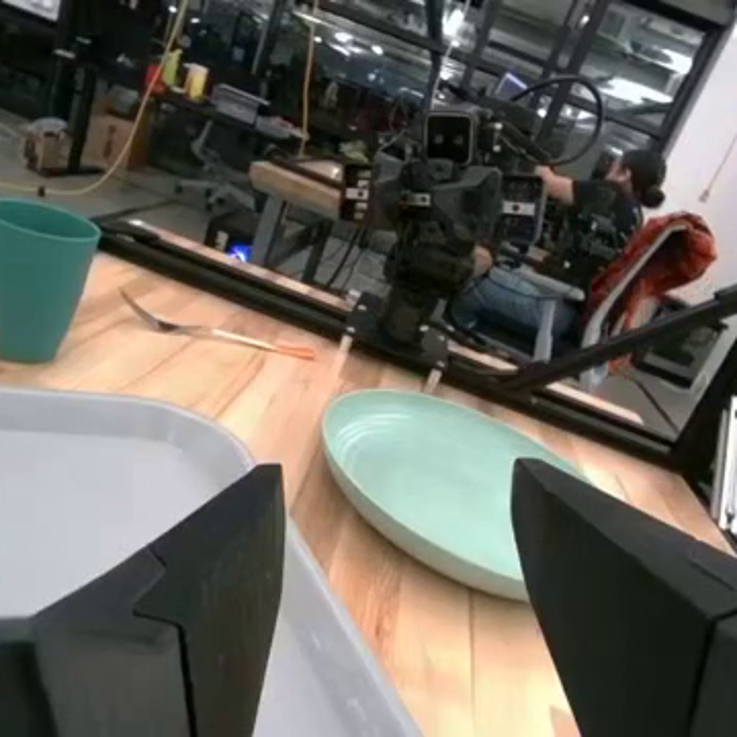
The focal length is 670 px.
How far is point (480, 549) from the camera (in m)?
0.463
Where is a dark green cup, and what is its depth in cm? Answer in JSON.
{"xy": [35, 238], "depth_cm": 43.6}
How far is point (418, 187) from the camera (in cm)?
58.7
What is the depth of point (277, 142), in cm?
481.1
